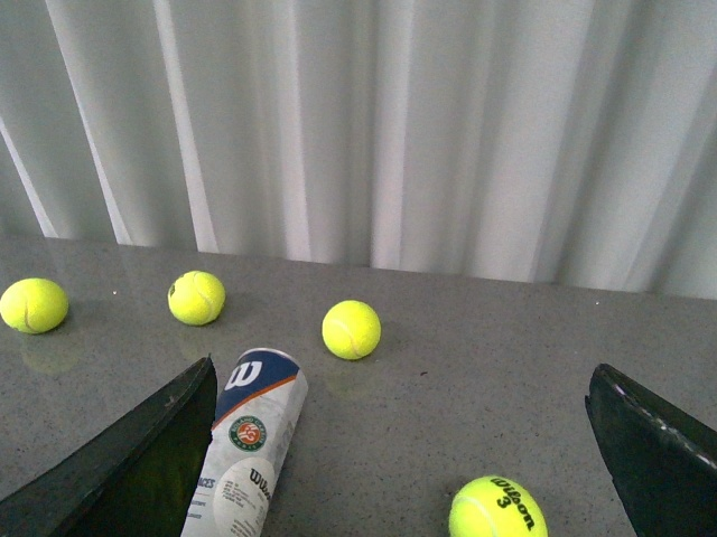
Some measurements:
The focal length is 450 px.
[INFO] measured depth of the surface at column 453, row 360: 52 cm.
[INFO] the surface at column 375, row 73 range from camera: 57 cm.
[INFO] camera range to the surface at column 87, row 53: 58 cm.
[INFO] the surface at column 466, row 339 distance from viewpoint: 56 cm.
